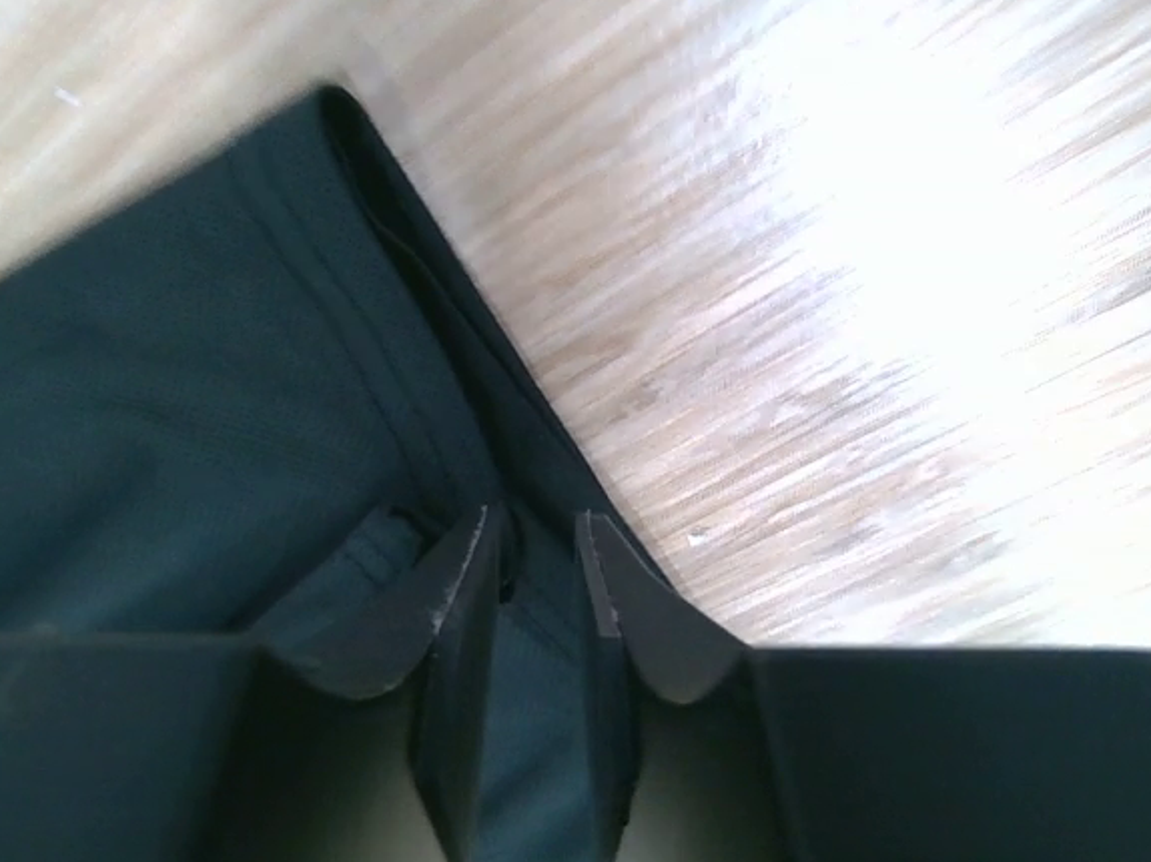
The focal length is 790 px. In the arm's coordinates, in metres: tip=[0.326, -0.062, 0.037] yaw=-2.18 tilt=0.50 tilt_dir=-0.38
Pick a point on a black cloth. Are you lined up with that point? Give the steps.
Black cloth: pixel (219, 409)
Spot straight below the gripper: (544, 485)
Offset right in the picture: about -0.071 m
Offset up in the picture: about 0.014 m
Picture right, in the arm's axes = (cos(yaw), sin(yaw)) = (cos(-2.18), sin(-2.18)) = (-0.572, -0.820)
Picture up, in the arm's axes = (-sin(yaw), cos(yaw)) = (0.820, -0.572)
Move = offset right * picture right + offset up * picture up = -0.071 * (-0.572, -0.820) + 0.014 * (0.820, -0.572) = (0.052, 0.050) m
Target = tip + move = (0.326, -0.062) + (0.052, 0.050) = (0.378, -0.012) m
Length of the move = sqrt(0.052^2 + 0.050^2) = 0.072 m
Lined up (within 0.02 m)? 0.072 >= 0.02, so no
